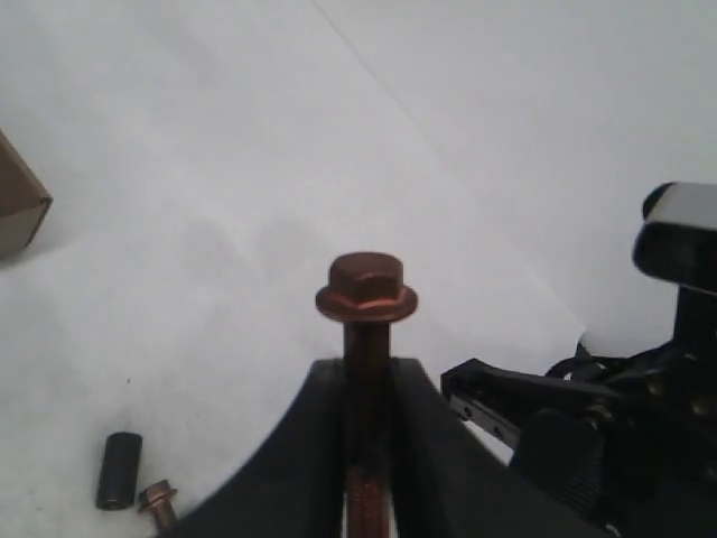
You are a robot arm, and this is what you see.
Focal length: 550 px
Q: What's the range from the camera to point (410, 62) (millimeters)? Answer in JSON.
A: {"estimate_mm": 639}
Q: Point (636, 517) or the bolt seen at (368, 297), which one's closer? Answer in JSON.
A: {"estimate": "bolt seen at (368, 297)"}
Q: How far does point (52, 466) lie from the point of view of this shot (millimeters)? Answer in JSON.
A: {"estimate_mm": 268}
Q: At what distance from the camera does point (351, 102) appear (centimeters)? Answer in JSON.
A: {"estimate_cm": 59.6}
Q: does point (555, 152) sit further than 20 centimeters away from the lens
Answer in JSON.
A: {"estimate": true}
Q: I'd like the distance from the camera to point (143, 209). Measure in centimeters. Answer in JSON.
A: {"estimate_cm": 37.2}
